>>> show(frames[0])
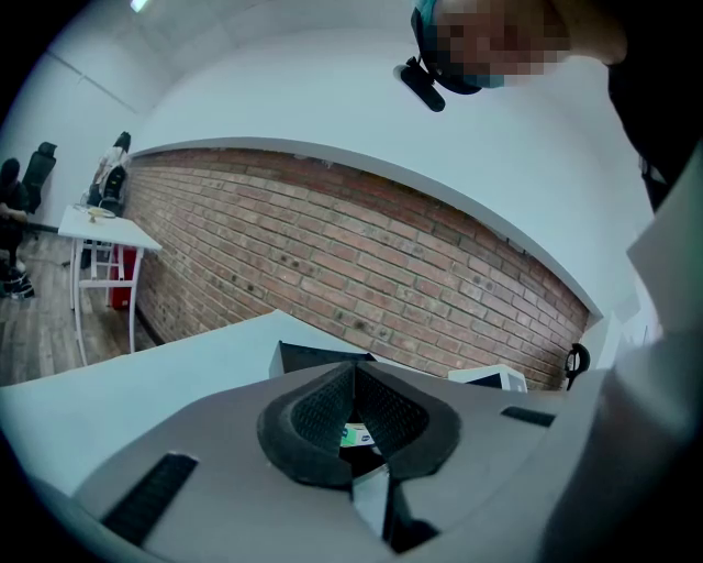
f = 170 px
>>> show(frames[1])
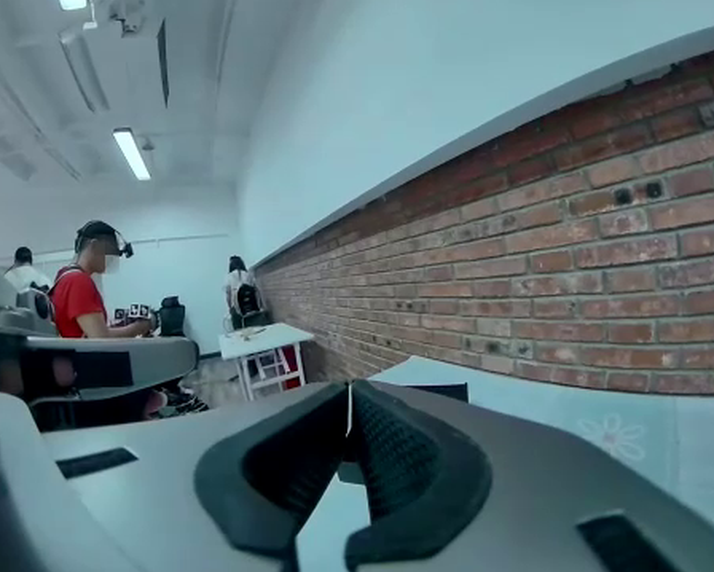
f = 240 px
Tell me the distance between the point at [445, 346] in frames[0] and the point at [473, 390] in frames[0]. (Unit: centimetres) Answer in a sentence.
distance from the point at [445, 346] in frames[0] to the point at [473, 390] in frames[0] is roughly 66.7 cm
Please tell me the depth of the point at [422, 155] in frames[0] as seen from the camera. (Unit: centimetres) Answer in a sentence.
The distance from the camera to the point at [422, 155] in frames[0] is 47.9 cm.
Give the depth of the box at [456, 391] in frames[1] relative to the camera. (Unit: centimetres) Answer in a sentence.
The camera depth at the box at [456, 391] in frames[1] is 51.5 cm.
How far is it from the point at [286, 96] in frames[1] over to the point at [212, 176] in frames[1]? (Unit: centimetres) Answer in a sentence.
A straight line from the point at [286, 96] in frames[1] to the point at [212, 176] in frames[1] would be 279.0 cm long.
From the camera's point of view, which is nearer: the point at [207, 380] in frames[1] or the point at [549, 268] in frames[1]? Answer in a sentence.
Of the point at [549, 268] in frames[1] and the point at [207, 380] in frames[1], the one nearer the lens is the point at [549, 268] in frames[1].
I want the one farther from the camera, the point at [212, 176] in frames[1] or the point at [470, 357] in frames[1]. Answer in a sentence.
Of the two, the point at [212, 176] in frames[1] and the point at [470, 357] in frames[1], the farther is the point at [212, 176] in frames[1].
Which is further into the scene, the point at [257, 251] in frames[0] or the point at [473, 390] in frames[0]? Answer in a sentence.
When the point at [257, 251] in frames[0] and the point at [473, 390] in frames[0] are compared by camera distance, the farther is the point at [257, 251] in frames[0].
